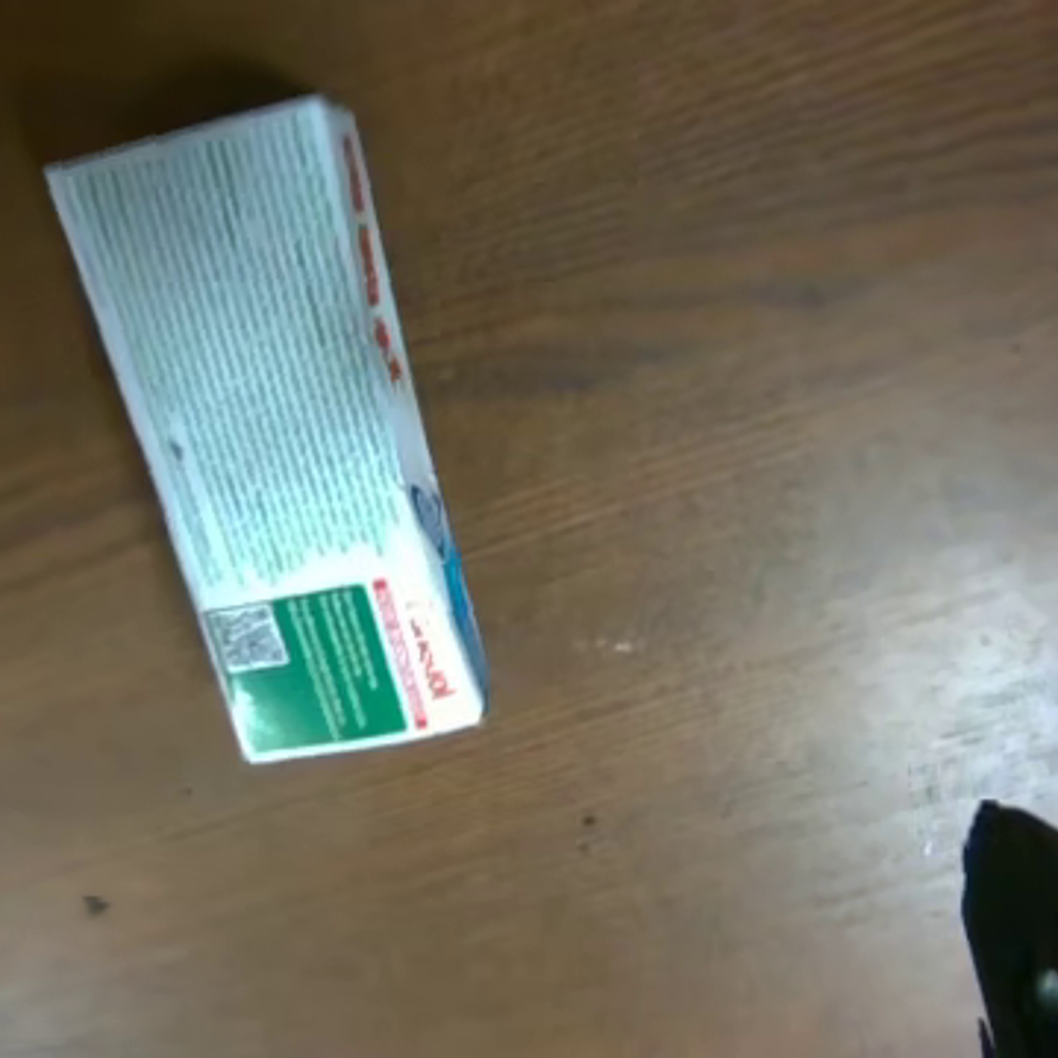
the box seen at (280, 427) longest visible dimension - 120 mm
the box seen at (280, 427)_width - 53 mm
